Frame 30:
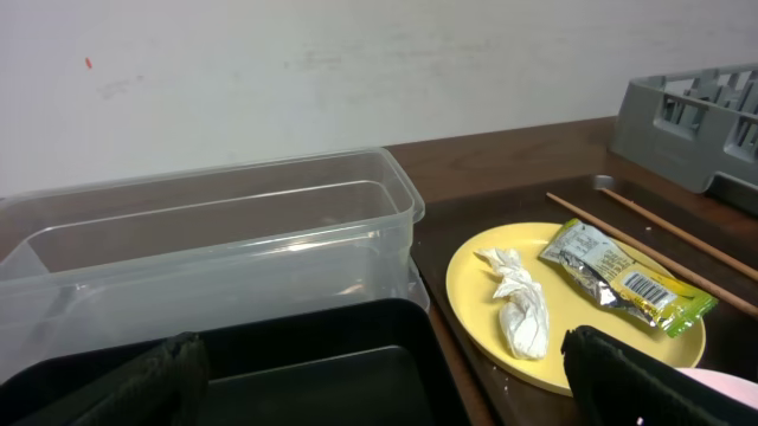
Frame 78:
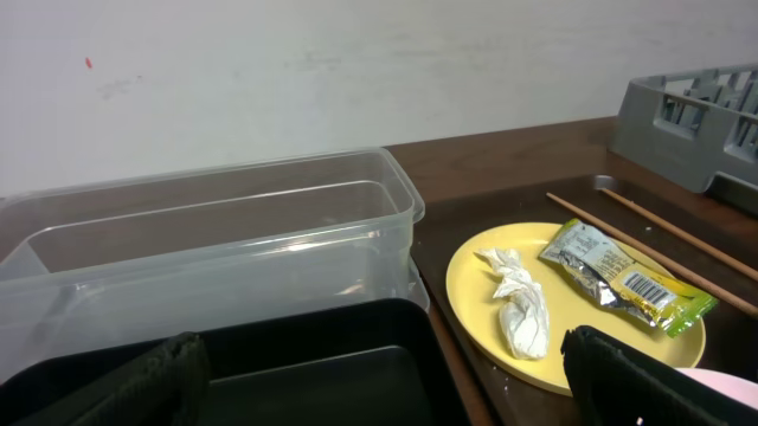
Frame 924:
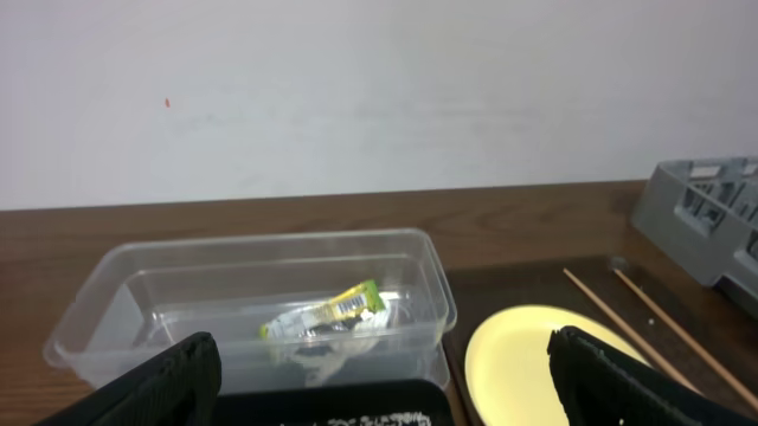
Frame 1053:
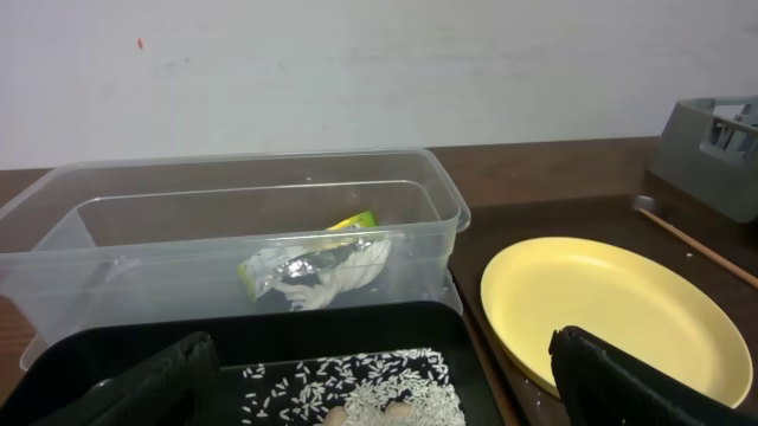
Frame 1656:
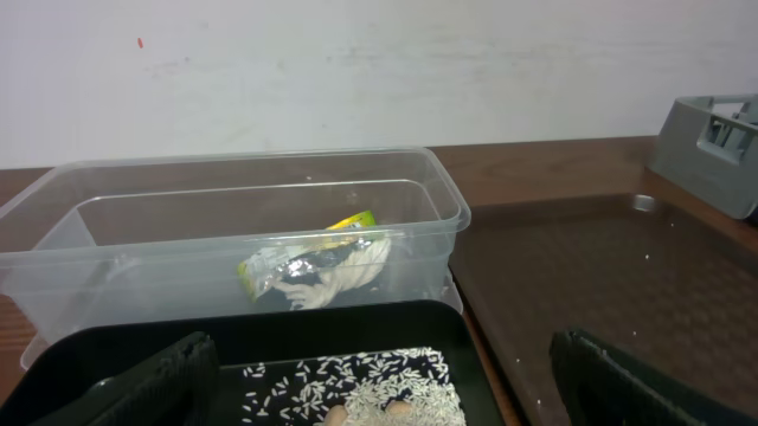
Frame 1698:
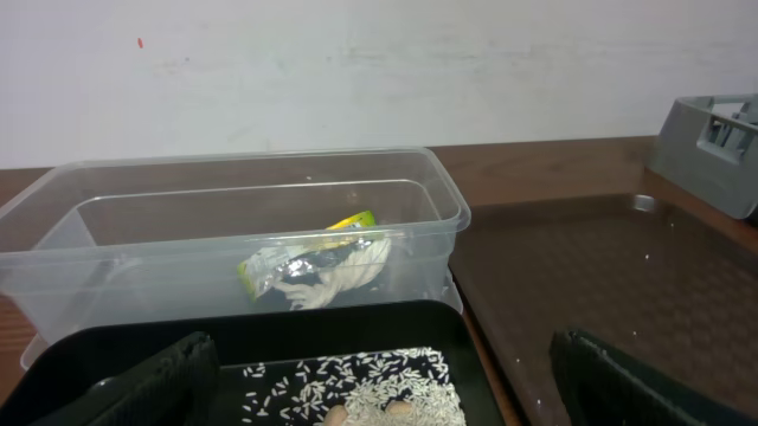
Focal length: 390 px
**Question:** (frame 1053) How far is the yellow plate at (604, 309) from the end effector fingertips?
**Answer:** 0.295 metres in a straight line.

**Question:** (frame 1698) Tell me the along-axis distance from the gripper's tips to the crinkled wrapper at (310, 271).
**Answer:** Close to 0.142 metres.

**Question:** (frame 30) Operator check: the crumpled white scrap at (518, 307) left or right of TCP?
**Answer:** Pretty sure it's right.

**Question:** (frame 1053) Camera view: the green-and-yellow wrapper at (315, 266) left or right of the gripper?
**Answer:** Easy: left.

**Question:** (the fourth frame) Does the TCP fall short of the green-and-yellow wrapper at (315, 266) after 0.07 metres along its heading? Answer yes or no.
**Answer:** Yes

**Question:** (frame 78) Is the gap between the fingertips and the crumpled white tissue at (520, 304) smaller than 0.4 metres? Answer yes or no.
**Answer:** Yes

